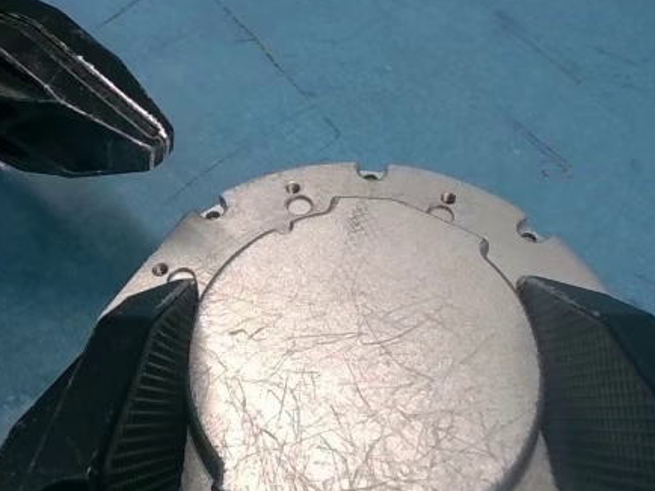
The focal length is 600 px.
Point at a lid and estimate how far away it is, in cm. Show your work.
Position in the image: (362, 375)
Opposite edges: (196, 417), (529, 326)
Span in pixels = √((529 - 196)² + (417 - 326)²) = 345 px
Real span ≈ 5.4 cm
Depth = focal length × real span / span in pixels = 600 × 5.4 / 345 = 9.4 cm
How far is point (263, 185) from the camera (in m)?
0.123
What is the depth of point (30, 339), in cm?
13.8
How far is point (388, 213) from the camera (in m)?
0.110
